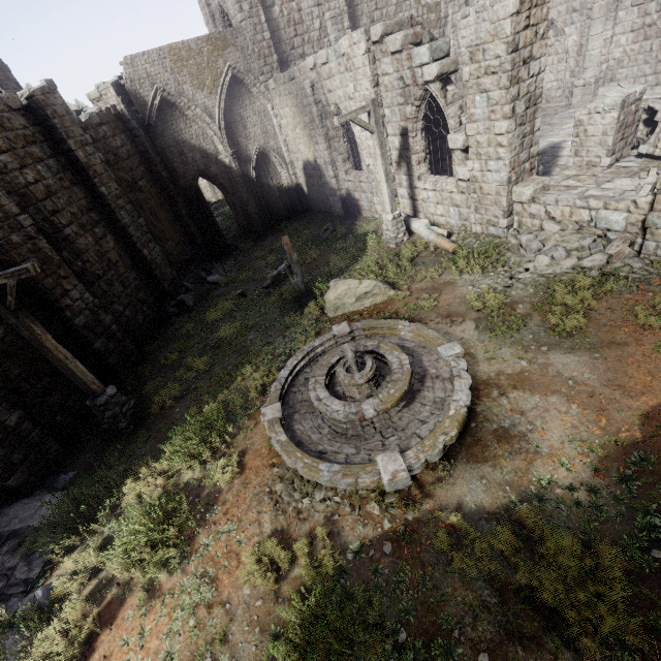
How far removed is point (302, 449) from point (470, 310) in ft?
17.0

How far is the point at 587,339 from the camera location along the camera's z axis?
627 cm

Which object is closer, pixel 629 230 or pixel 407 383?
pixel 407 383

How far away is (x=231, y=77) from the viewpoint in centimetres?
1783

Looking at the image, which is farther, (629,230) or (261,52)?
(261,52)

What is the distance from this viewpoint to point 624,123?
35.6 feet

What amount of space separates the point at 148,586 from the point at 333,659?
3535 millimetres

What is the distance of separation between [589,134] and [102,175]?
705 inches

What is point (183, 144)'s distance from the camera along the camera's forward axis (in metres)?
17.6

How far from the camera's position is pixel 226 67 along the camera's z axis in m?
17.2

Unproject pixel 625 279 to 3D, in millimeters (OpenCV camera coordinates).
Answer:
(6451, -1118, 7230)

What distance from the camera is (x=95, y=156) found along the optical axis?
42.0 ft

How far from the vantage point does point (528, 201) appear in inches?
372

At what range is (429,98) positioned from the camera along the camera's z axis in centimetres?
1088

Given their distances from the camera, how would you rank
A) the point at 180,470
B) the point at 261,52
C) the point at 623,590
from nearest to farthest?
1. the point at 623,590
2. the point at 180,470
3. the point at 261,52

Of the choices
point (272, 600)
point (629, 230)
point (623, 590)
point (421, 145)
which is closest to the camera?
point (623, 590)

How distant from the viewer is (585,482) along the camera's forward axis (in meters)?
4.58

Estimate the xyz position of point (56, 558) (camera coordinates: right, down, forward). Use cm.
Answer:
(-509, 422, 613)

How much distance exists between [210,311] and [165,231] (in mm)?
6075

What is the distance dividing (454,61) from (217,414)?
12067mm

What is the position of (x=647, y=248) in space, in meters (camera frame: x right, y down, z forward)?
(7.10, -1.84, 7.41)

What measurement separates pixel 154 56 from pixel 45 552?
19678 mm

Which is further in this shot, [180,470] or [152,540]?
[180,470]
